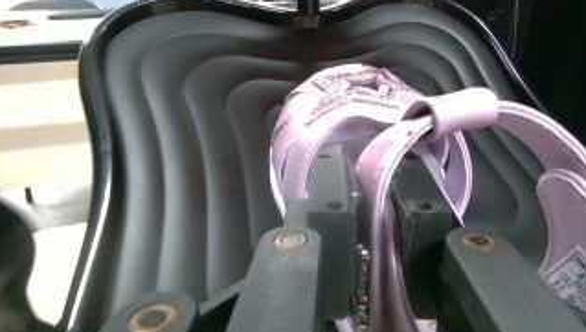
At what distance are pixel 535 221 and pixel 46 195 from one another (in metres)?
1.822

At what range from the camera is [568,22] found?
1.264 metres

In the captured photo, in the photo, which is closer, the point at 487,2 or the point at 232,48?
the point at 232,48

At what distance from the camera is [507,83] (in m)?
0.259

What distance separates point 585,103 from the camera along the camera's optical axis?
4.176 feet

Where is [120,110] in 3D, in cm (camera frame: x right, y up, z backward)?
(-9.1, 2.9, -21.9)

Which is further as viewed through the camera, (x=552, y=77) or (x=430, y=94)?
(x=552, y=77)

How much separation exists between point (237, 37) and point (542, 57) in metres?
1.493

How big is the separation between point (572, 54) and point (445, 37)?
1338mm

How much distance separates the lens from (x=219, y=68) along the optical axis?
0.810 ft

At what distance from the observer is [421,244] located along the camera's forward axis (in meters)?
0.078

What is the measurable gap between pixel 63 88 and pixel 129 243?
115.5cm

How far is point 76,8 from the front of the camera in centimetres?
159.5

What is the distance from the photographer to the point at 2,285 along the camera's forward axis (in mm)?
73

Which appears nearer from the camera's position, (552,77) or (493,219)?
(493,219)

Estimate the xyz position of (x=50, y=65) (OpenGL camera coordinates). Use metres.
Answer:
(-0.625, 0.262, -1.073)

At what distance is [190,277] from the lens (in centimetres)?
16.7
